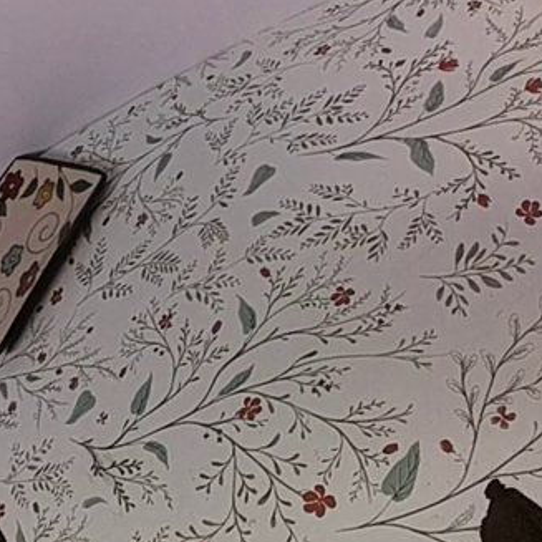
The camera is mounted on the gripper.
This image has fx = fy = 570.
How far does the TCP still need to travel forward to reach the level of the floral cloth at (393, 266)? Use millimetres.

Close to 240mm.

How much do the fingers need to go left or right to get in line with the floral cloth at (393, 266)? Use millimetres.

About 97mm to the right.

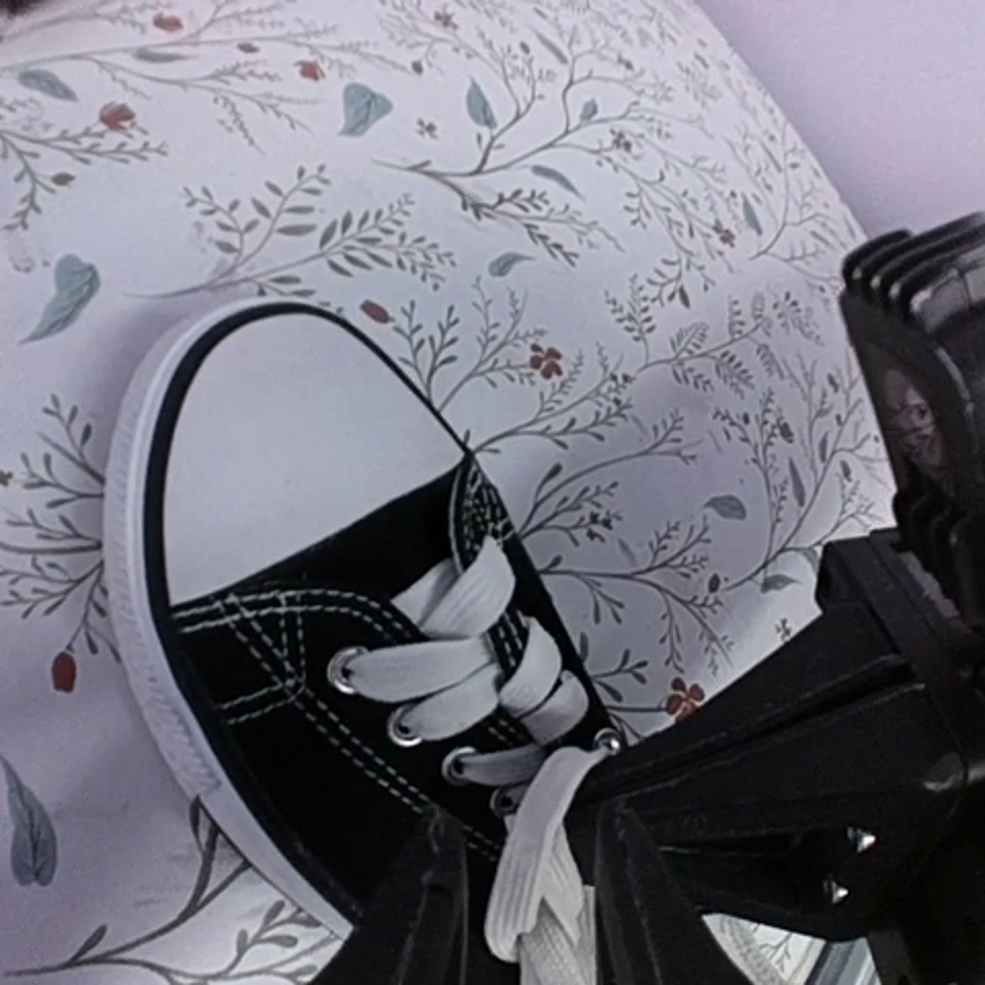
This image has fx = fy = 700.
How far does the TCP still need to travel forward to reach the level of the black sneaker? Use millimetres.

Close to 35mm.

How much do the fingers need to go left or right to get in line with the black sneaker? Use millimetres.

About 33mm to the left.

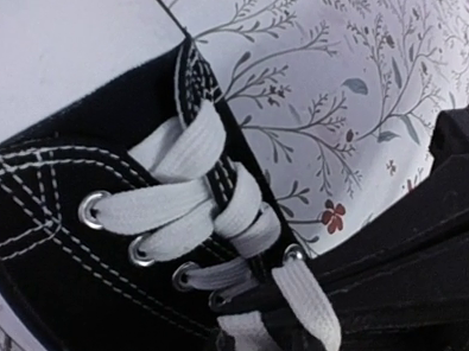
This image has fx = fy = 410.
How far does the TCP still need to travel forward to reach the level of the shoe? Use millimetres.

Close to 9mm.

How much do the fingers need to go left or right to get in line with the shoe? Use millimetres.

About 38mm to the left.

